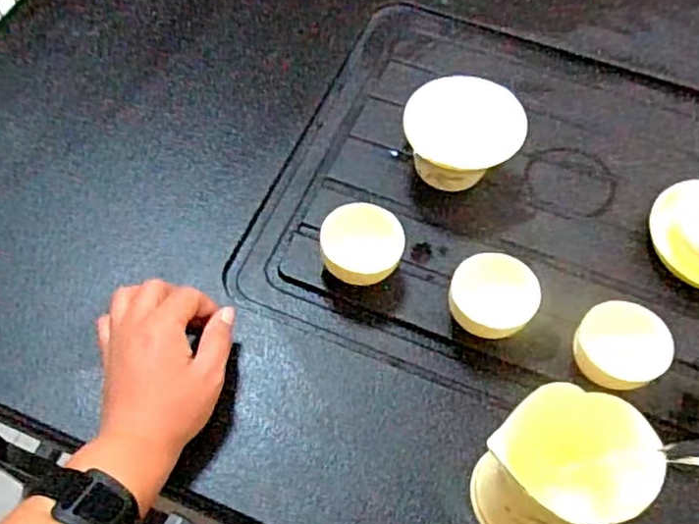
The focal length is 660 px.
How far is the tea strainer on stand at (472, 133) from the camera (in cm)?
52.3
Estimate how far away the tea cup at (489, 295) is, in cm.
47.2
